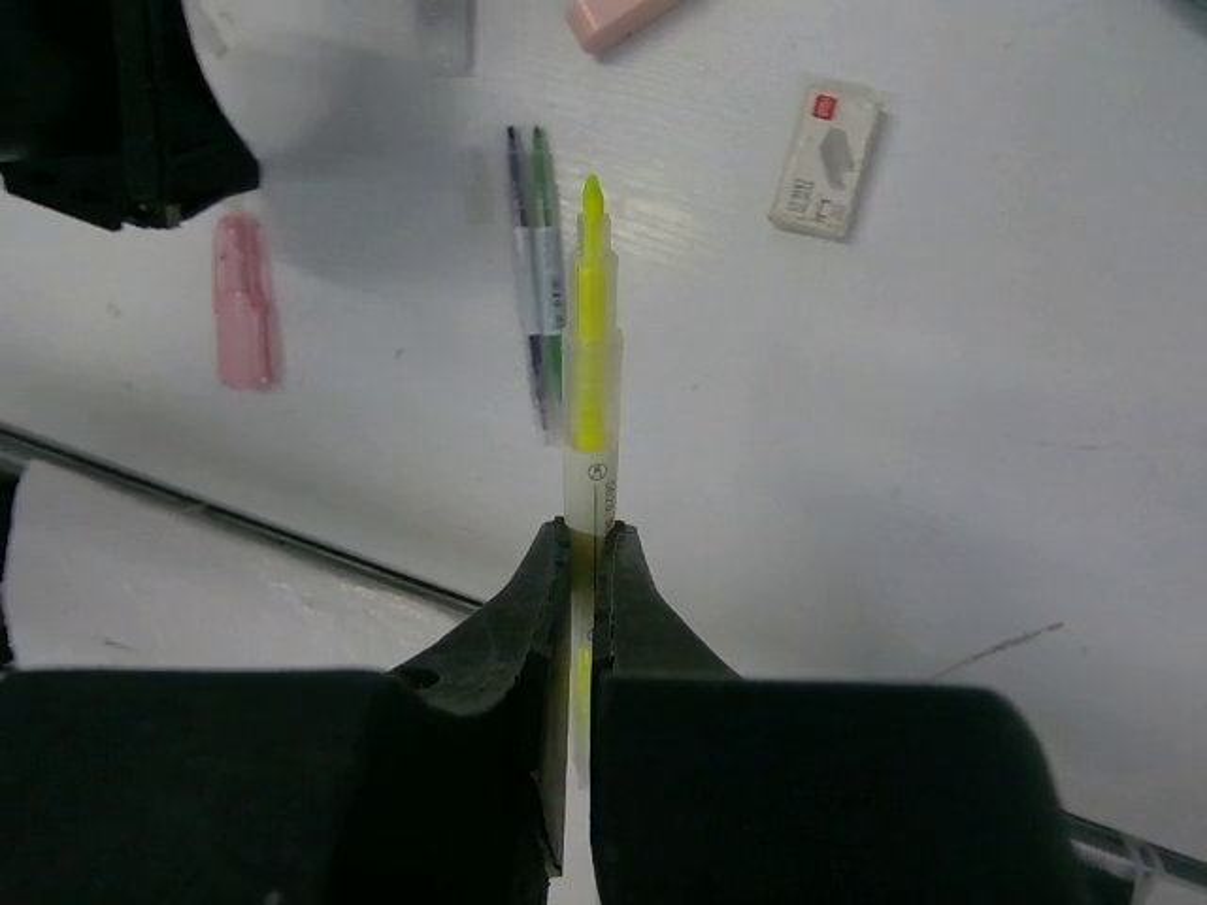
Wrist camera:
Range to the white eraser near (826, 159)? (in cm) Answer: Approx. 29.7 centimeters
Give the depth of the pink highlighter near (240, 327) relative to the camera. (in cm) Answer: Approx. 36.6 centimeters
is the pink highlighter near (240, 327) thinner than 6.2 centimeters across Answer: Yes
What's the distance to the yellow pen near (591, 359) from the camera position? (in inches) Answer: Approx. 4.9 inches
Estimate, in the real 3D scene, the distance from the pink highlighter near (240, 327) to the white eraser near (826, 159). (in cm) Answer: Approx. 28.7 centimeters
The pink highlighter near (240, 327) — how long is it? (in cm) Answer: Approx. 8.7 centimeters
